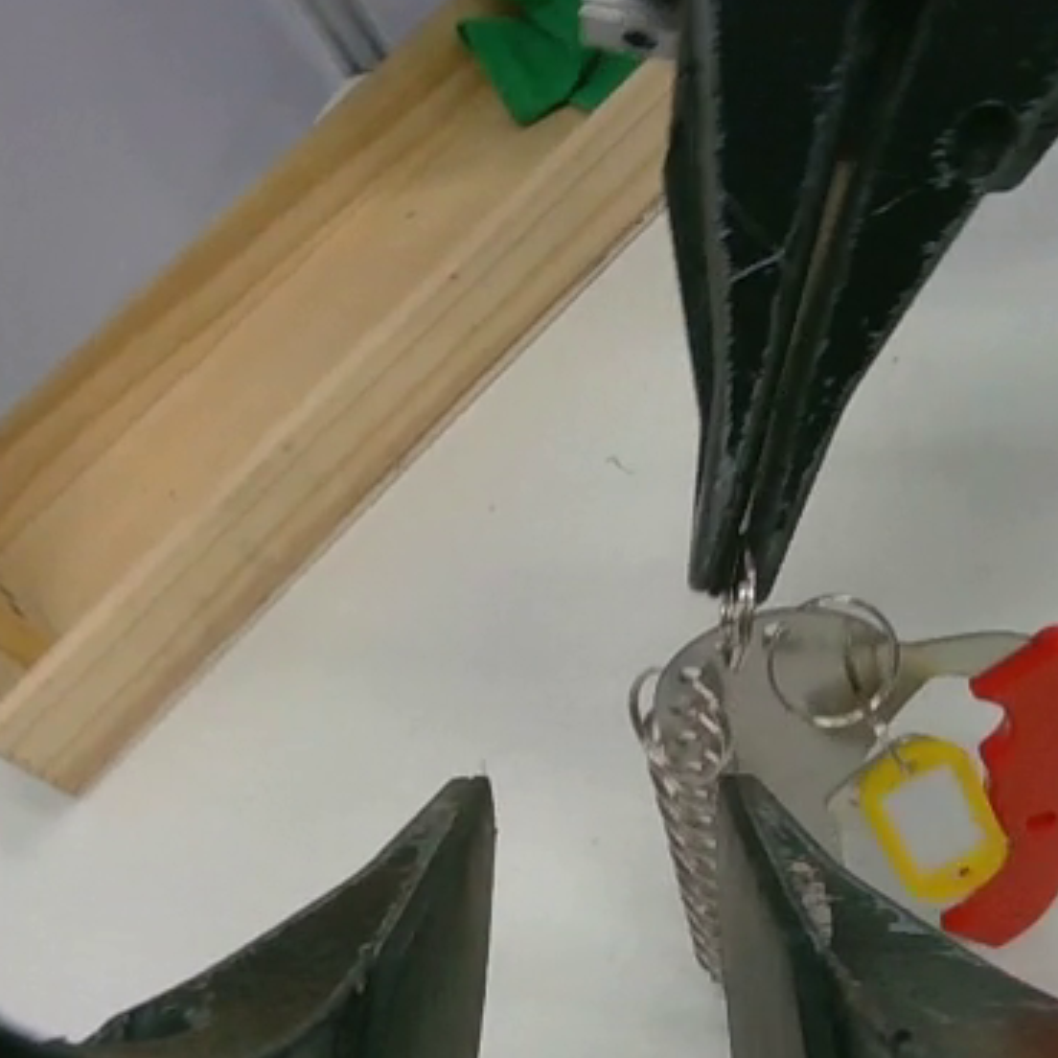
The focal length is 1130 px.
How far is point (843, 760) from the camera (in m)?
0.194
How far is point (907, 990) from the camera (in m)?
0.080
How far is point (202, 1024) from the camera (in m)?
0.072
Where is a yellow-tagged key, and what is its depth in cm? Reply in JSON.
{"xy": [924, 800], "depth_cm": 20.3}
